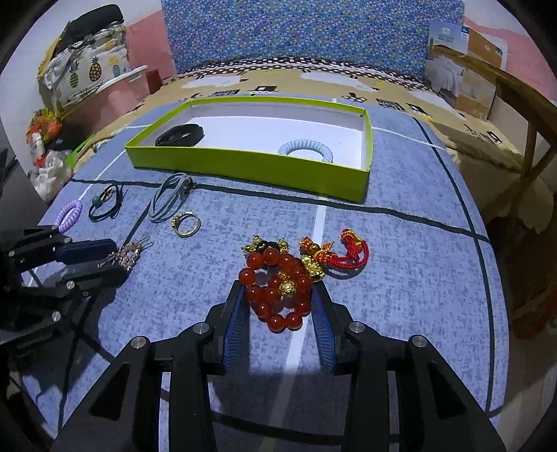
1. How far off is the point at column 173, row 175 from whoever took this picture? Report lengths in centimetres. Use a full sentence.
From the lens, the point at column 173, row 175 is about 19.3 cm away.
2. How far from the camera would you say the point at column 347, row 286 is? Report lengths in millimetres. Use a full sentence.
In this image, the depth of the point at column 347, row 286 is roughly 126 mm.
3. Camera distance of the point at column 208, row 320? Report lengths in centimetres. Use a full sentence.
Looking through the camera, the point at column 208, row 320 is about 8.5 cm away.
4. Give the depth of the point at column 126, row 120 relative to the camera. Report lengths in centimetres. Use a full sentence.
Relative to the camera, the point at column 126, row 120 sits at a depth of 55.8 cm.
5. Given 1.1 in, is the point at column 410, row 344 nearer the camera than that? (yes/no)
no
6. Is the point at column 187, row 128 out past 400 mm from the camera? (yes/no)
no
